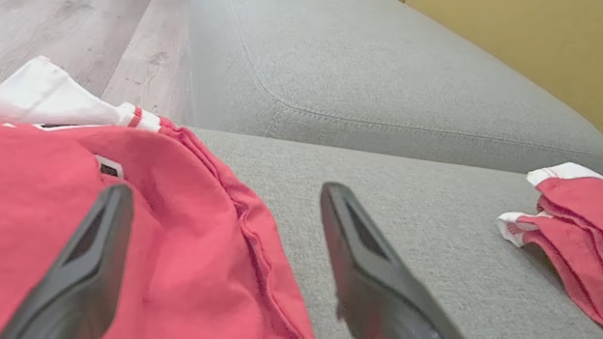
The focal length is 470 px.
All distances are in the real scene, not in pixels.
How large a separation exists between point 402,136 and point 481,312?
1.194 ft

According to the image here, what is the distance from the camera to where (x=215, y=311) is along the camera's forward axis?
175mm

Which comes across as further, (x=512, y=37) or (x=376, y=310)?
(x=512, y=37)

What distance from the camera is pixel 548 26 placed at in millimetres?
973

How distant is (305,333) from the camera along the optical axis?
0.571 feet

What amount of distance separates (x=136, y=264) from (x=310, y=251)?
11.0cm

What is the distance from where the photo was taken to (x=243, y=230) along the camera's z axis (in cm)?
20.6

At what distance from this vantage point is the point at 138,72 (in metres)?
1.329

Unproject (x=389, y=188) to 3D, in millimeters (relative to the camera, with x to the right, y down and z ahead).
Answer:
(61, 14, 349)

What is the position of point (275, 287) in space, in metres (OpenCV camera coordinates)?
(-0.010, 0.047, 0.189)

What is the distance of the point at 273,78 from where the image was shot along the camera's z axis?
0.604 meters

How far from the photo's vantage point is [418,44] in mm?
808

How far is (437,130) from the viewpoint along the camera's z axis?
0.611 meters

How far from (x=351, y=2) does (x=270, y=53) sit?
0.410 m

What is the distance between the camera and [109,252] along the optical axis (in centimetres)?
8.0

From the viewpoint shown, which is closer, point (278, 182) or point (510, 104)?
point (278, 182)

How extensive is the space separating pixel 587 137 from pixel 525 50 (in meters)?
0.365

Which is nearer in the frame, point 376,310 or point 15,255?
point 376,310

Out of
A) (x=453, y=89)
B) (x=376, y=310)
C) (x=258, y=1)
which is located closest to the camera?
(x=376, y=310)

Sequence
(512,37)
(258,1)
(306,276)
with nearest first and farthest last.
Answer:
(306,276)
(258,1)
(512,37)

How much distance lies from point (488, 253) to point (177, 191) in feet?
0.629

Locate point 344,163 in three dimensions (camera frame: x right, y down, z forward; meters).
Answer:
(0.032, -0.004, 0.372)

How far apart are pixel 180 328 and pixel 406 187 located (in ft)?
0.749
